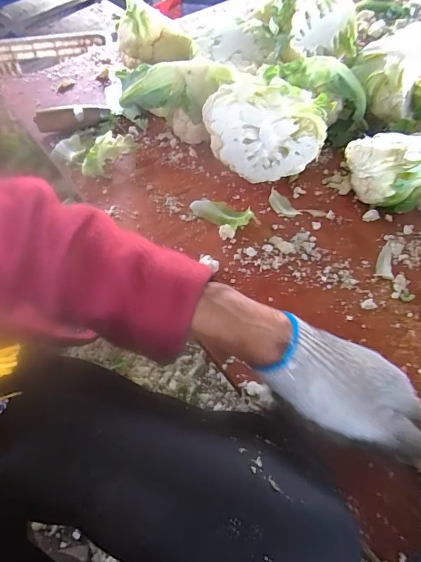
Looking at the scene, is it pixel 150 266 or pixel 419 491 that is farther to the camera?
pixel 419 491

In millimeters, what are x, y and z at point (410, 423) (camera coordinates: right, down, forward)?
(134, 96, 268)

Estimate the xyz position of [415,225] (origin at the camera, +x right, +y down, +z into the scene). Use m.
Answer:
(0.223, -0.061, 0.433)

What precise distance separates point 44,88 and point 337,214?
1.567 feet

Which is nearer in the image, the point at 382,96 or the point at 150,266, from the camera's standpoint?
the point at 150,266

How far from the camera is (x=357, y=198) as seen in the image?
1.479 feet

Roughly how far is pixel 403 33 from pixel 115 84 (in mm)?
388

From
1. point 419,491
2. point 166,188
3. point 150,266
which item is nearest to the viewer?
point 150,266

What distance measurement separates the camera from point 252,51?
511 mm

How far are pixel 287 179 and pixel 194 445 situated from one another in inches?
13.14

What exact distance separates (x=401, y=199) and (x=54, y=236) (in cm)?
35.4

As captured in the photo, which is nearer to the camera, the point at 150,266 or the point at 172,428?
the point at 172,428

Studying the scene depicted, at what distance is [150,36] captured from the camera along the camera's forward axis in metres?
0.484

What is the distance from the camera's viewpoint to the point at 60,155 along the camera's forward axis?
0.472m

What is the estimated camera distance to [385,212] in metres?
0.437

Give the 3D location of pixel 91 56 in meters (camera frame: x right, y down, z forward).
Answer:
(-0.197, -0.370, 0.607)

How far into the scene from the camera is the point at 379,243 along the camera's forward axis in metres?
0.418

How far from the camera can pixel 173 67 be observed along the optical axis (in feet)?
1.392

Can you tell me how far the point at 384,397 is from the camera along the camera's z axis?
25.9 centimetres

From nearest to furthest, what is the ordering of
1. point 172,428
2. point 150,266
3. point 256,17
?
point 172,428
point 150,266
point 256,17

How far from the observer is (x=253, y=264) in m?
0.399

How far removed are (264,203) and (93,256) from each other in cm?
23.6

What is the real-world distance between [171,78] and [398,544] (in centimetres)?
48.2
